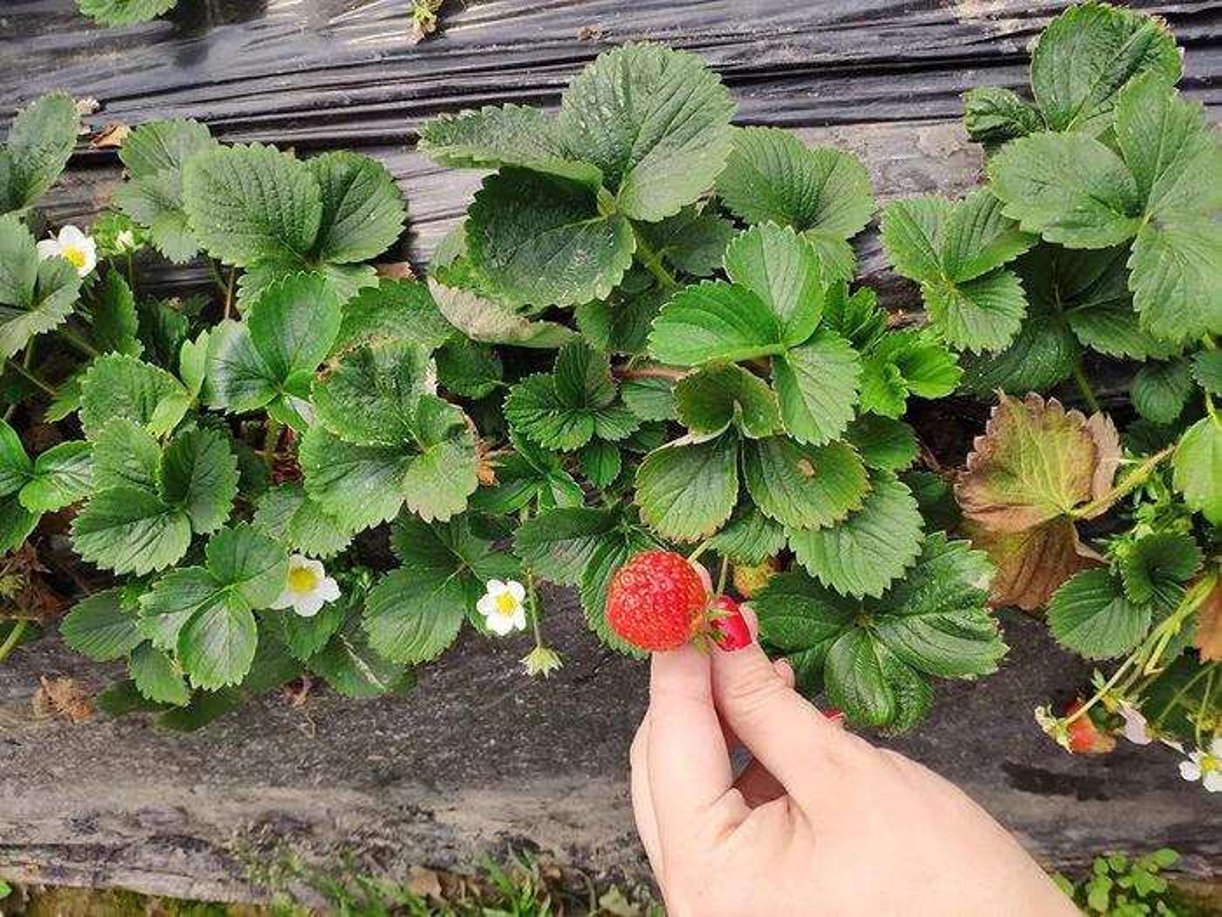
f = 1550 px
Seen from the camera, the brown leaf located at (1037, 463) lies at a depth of 59 centimeters.
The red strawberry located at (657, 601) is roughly 3 centimeters across.
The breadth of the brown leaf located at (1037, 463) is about 7 centimeters.
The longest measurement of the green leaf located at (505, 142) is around 7 centimeters.
